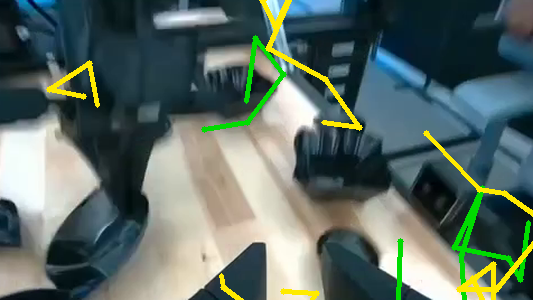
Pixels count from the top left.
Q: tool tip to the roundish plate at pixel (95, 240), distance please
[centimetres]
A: 20.7 cm
